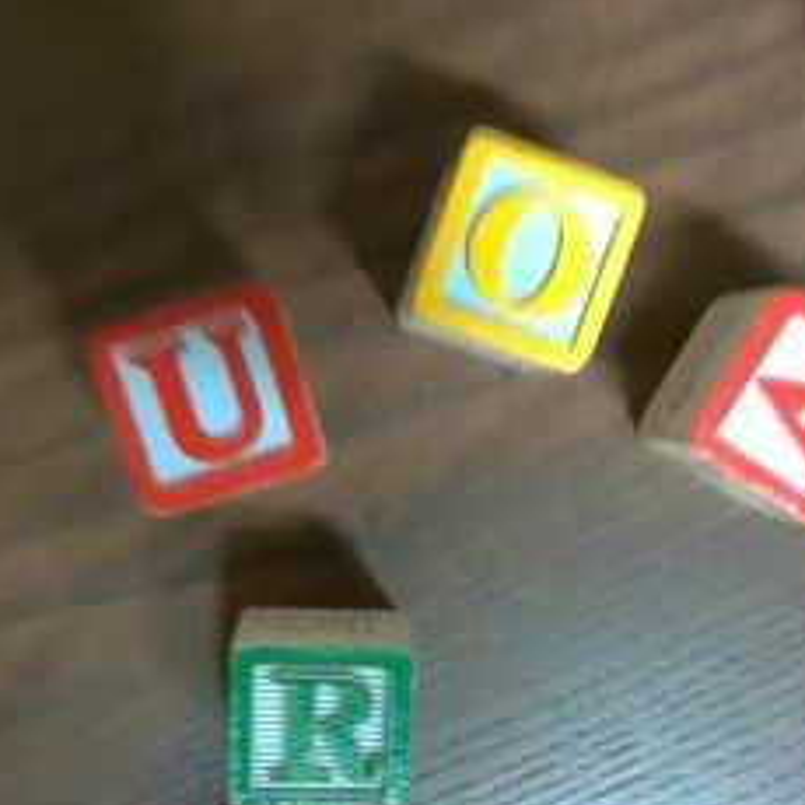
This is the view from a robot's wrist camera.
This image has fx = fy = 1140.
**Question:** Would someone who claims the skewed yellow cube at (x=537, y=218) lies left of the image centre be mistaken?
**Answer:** yes

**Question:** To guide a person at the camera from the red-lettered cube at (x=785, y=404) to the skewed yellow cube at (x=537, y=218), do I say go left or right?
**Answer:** left

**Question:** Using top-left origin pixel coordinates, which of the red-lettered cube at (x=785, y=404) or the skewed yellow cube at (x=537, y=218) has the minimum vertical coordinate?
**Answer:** the skewed yellow cube

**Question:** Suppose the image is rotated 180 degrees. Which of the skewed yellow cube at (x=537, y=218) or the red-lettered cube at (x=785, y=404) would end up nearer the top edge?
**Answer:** the red-lettered cube

